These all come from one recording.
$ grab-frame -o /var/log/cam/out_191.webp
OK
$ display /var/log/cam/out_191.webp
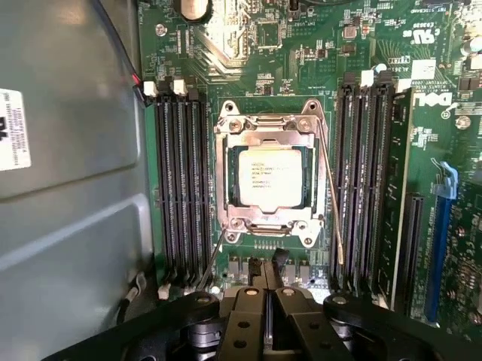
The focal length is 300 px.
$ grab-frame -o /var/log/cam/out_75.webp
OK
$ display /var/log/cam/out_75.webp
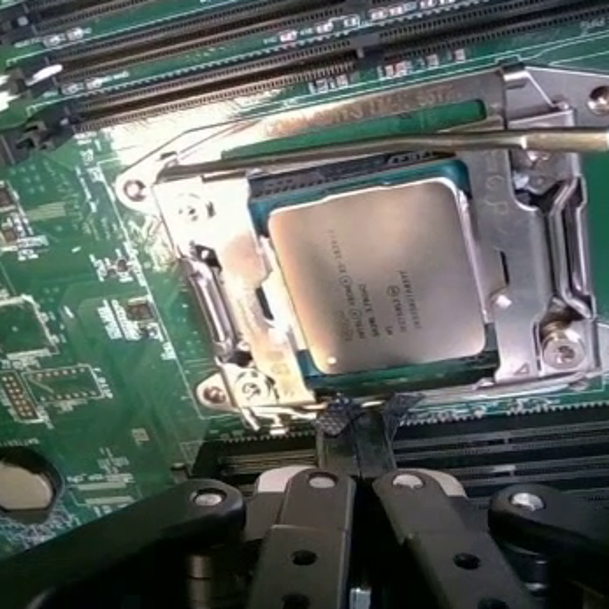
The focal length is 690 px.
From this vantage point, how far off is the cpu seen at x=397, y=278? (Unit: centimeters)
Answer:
13.9 cm.
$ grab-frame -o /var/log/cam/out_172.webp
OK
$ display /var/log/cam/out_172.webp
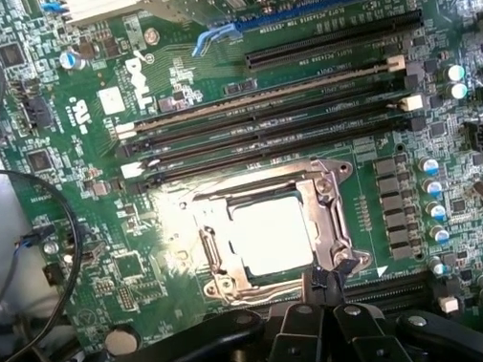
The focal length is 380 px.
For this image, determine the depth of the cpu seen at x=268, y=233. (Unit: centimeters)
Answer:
21.1 cm.
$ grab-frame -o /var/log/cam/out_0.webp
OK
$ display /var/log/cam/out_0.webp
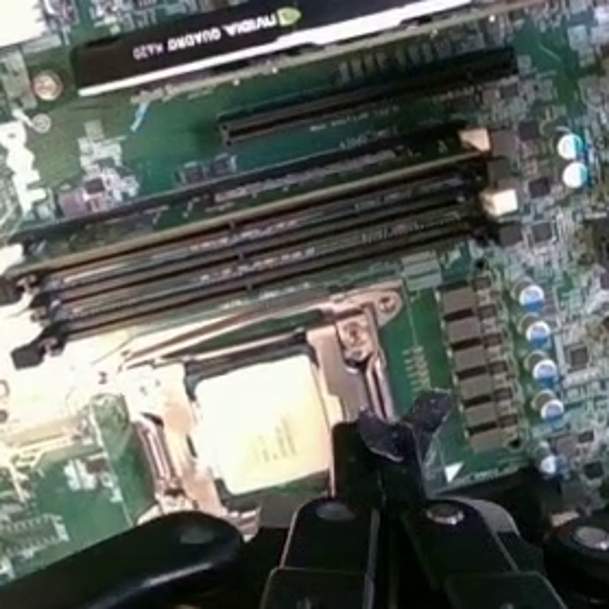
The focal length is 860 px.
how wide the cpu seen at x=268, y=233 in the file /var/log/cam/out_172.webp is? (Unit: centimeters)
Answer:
4.3 cm.
